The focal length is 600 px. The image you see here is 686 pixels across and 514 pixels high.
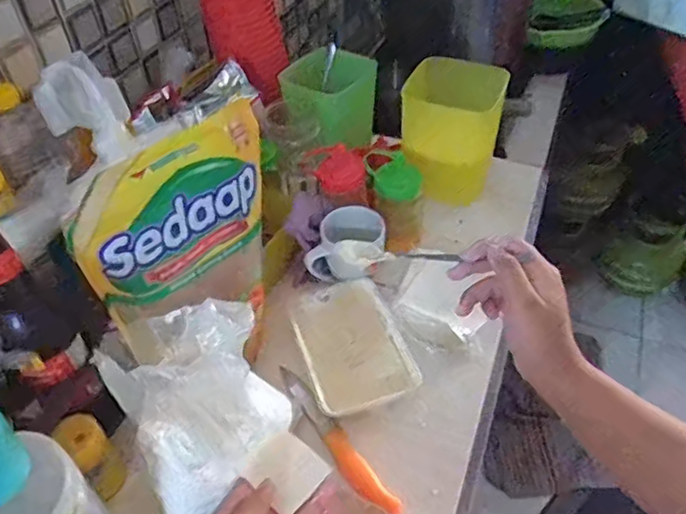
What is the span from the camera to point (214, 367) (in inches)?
20.01

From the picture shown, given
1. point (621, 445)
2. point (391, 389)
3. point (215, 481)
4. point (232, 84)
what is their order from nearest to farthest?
point (621, 445) → point (215, 481) → point (391, 389) → point (232, 84)

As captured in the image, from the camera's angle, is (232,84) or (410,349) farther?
(232,84)

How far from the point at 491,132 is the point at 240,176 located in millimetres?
424

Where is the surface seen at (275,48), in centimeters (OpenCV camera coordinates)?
(-9.6, -29.8, 84.4)

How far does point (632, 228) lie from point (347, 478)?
5.023 feet

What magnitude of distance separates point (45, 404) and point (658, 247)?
1.793 metres

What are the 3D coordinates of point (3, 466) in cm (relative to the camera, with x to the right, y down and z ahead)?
(-20.6, 12.7, 36.5)

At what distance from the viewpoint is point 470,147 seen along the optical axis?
834 millimetres

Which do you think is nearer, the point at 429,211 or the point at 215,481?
the point at 215,481

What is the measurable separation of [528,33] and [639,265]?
883 millimetres

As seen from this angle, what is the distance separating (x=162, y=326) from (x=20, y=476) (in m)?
0.197

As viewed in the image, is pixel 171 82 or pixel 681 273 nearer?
pixel 171 82

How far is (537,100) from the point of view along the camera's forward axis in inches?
60.11

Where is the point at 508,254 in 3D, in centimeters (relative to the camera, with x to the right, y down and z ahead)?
(13.5, -0.2, 48.4)

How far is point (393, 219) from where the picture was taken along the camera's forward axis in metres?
0.775

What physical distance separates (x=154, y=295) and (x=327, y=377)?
22.3 centimetres

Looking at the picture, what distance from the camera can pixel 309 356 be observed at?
2.206ft

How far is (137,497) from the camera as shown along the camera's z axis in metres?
0.588

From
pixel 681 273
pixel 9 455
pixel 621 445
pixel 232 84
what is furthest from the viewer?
pixel 681 273

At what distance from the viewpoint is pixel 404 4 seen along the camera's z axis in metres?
1.373

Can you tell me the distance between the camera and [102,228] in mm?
494

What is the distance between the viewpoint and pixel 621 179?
1.715 meters
